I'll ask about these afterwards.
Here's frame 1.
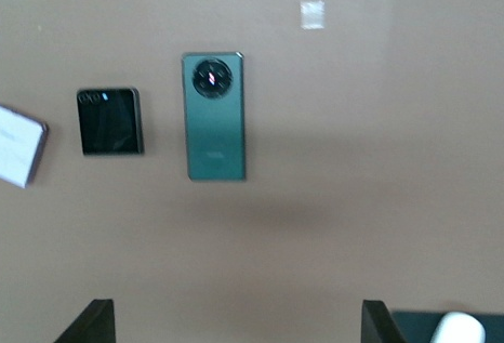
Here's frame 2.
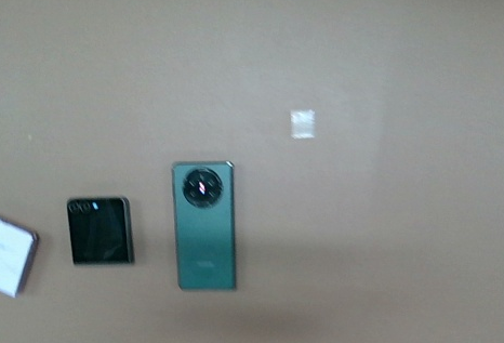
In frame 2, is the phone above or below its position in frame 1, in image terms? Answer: Below
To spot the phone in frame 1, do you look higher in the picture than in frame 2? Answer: Yes
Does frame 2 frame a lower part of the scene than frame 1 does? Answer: No
